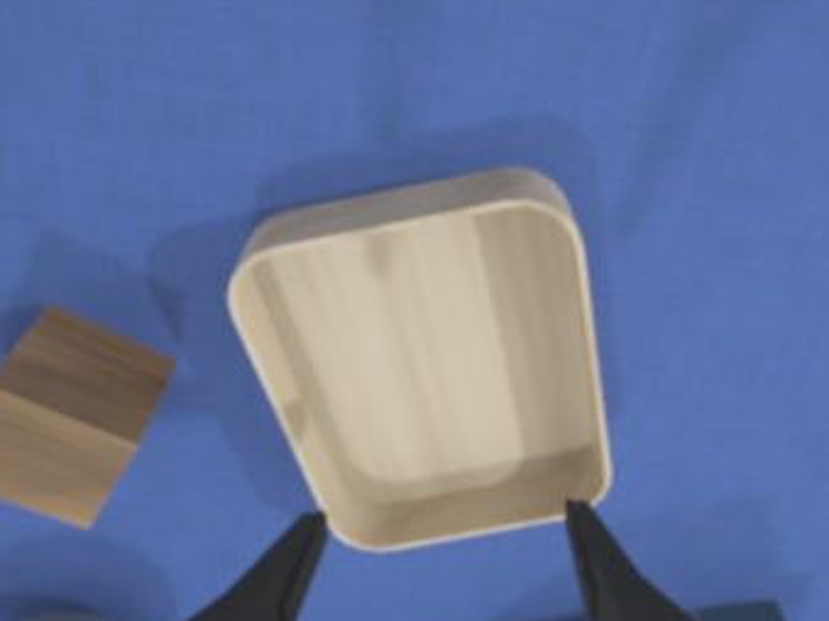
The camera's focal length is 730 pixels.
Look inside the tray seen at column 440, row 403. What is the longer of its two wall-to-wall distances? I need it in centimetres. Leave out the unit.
9.7
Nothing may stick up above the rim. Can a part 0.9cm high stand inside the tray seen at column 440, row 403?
yes
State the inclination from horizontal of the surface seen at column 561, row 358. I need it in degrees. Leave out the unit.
0
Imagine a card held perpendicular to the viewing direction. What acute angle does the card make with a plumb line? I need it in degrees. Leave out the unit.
58
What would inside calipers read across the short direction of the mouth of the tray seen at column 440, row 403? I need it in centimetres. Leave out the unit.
7.7
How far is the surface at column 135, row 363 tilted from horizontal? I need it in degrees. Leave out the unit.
90
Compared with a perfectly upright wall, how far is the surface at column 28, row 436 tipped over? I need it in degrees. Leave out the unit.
90
